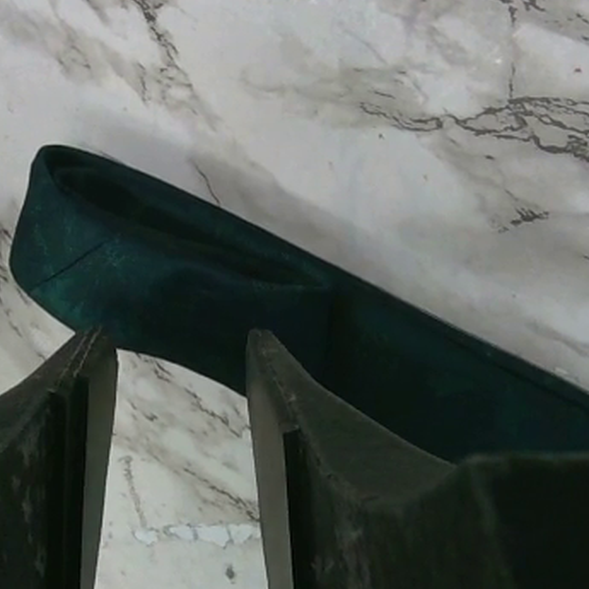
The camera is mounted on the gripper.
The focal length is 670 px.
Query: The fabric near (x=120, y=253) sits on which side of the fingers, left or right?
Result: left
